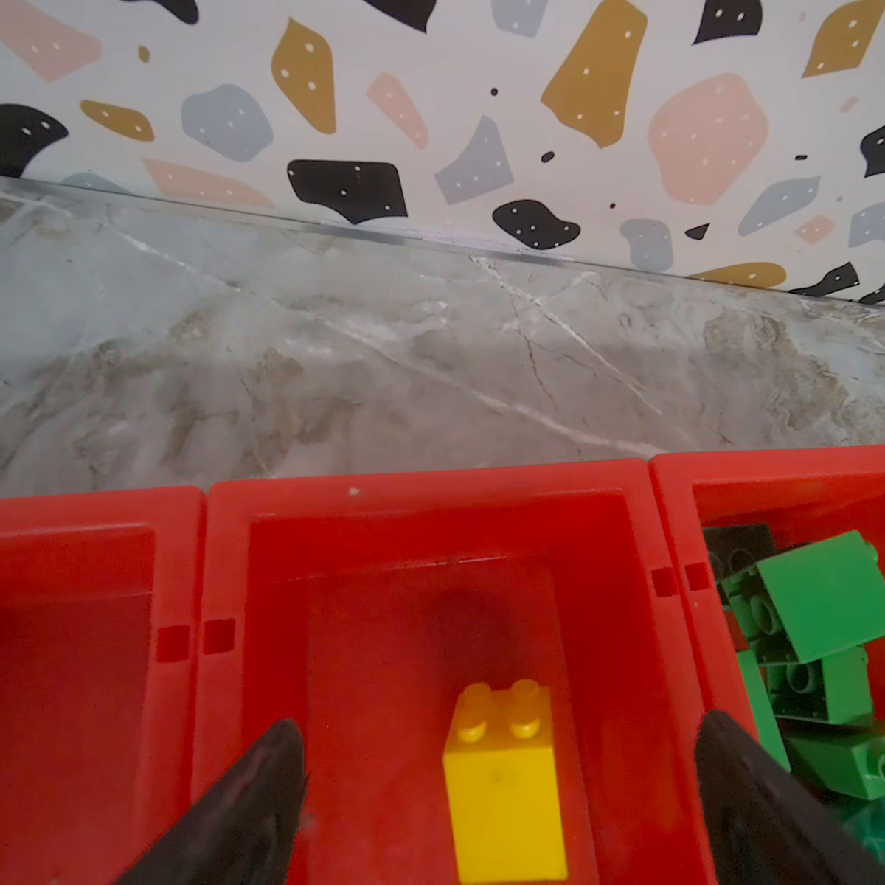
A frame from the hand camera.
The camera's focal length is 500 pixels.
Since the green lego at (868, 763) won't move, the yellow brick at (499, 754) must go to the right in the image to meet it.
Horizontally in the image, the green brick at (813, 600) is, relative to the yellow brick at (499, 754), to the right.
the on-screen vertical direction for getting the green lego at (868, 763) to the green brick at (813, 600) is up
